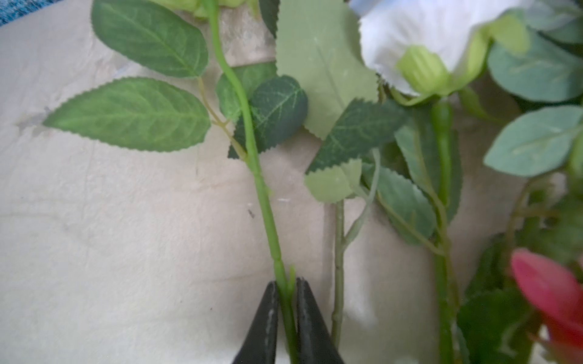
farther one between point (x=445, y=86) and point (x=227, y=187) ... Point (x=227, y=187).
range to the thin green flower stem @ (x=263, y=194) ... 10 cm.
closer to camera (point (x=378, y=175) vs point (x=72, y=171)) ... Point (x=378, y=175).
